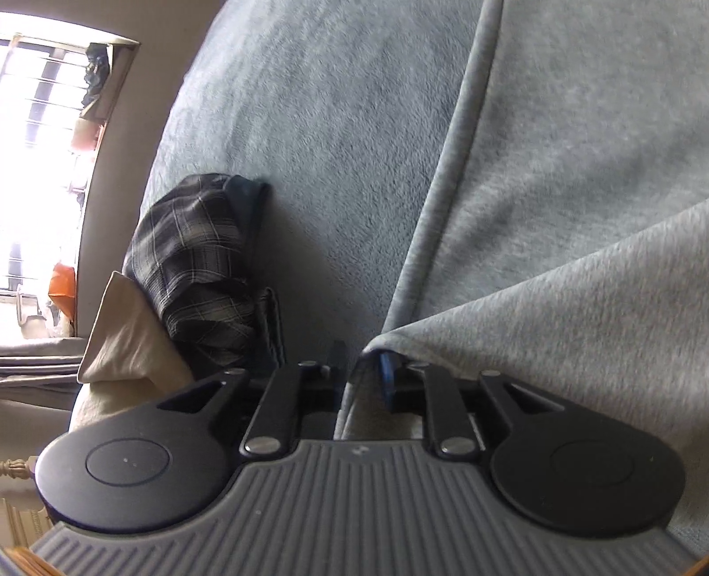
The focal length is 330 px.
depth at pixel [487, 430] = 8 centimeters
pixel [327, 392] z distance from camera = 10 centimeters
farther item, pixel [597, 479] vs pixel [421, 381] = pixel [421, 381]
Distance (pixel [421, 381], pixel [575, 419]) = 5 centimeters
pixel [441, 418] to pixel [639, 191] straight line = 12 centimeters
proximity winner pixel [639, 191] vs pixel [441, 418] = pixel [441, 418]
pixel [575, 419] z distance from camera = 6 centimeters
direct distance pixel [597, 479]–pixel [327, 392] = 8 centimeters
